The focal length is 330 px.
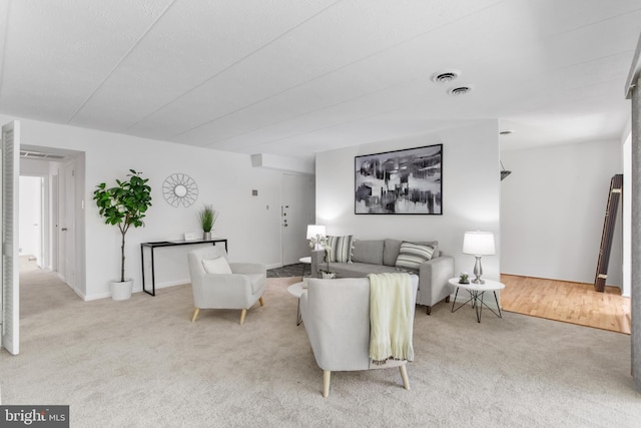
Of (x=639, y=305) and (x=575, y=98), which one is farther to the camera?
(x=575, y=98)

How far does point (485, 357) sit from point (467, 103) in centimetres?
240

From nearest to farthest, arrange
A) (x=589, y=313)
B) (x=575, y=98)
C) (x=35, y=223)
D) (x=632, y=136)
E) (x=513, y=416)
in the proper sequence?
(x=513, y=416), (x=632, y=136), (x=575, y=98), (x=589, y=313), (x=35, y=223)

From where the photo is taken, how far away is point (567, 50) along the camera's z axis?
224cm

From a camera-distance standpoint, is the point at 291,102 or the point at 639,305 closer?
the point at 639,305

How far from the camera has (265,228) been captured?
21.9 feet

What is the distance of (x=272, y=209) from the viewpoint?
22.4 feet

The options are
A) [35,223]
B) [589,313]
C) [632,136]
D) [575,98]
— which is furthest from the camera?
[35,223]

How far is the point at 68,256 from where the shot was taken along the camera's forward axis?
529cm

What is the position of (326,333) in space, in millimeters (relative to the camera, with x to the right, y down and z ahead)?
(36, 775, 2115)

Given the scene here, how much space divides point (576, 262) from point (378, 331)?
501 centimetres

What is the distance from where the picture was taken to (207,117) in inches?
152

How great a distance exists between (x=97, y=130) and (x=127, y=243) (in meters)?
1.63

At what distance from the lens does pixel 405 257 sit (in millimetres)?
4262

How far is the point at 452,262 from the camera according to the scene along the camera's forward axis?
425cm

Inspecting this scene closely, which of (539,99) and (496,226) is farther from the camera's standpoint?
(496,226)

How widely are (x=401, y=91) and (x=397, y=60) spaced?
0.64 metres

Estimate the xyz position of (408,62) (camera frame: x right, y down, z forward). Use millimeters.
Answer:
(650, -1121, 2412)

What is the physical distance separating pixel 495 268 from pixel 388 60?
2.94 metres

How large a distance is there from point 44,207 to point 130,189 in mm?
4101

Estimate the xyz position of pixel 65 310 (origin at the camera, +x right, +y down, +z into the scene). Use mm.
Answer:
(-3108, 1172, 3967)

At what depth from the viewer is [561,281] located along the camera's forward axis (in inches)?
213

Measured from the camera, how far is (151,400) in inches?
81.9
